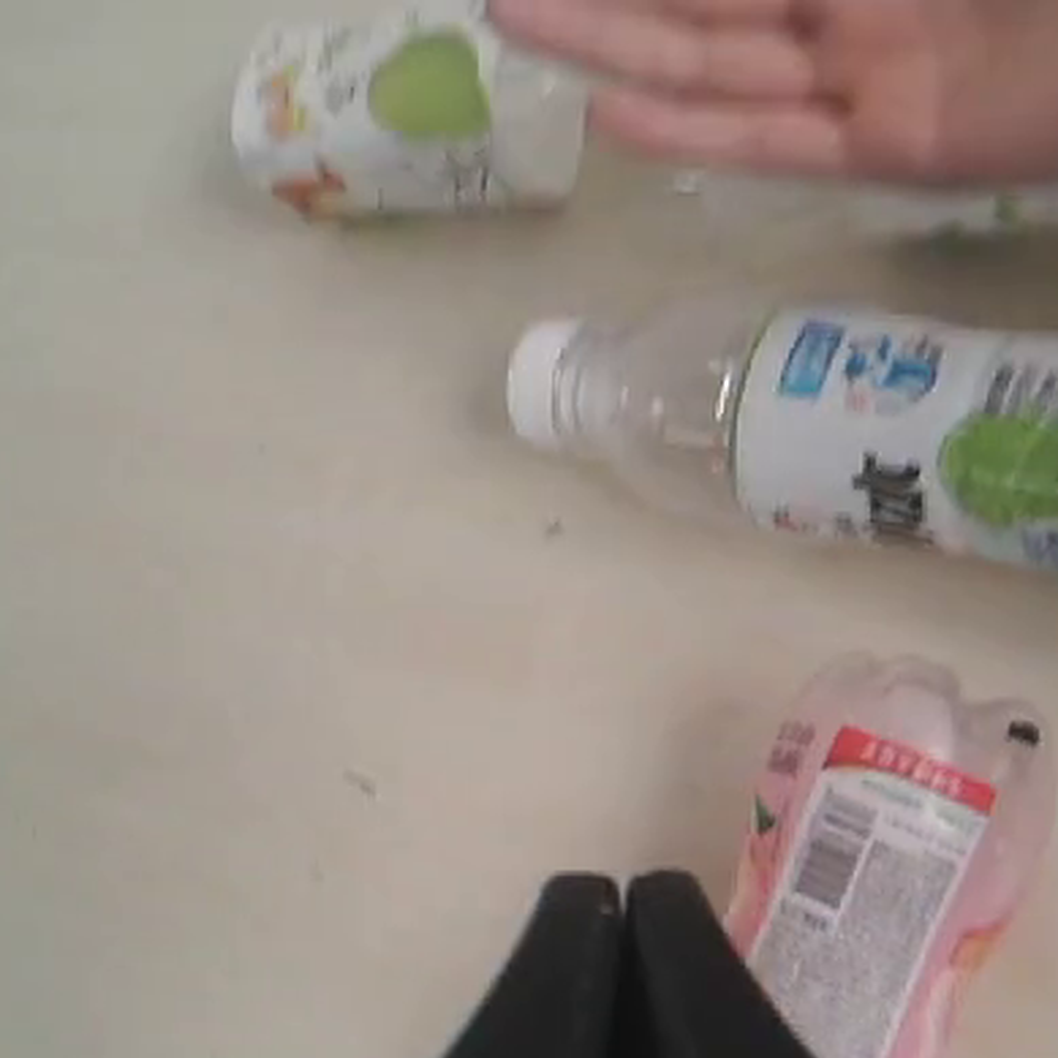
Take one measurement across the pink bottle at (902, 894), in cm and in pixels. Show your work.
True span ≈ 5.9 cm
Edges: (752, 826), (997, 937)
Span in pixels = √((997 - 752)² + (937 - 826)²) = 269 px
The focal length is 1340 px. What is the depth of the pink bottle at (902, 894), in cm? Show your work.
Depth = focal length · true span / span in pixels = 1340 · 5.9 / 269 = 29.4 cm
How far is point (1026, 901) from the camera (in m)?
0.33
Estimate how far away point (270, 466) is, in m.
0.49
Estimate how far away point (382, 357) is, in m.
0.49
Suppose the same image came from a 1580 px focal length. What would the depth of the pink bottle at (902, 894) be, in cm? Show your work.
Depth = focal length · true span / span in pixels = 1580 · 5.9 / 269 = 34.7 cm
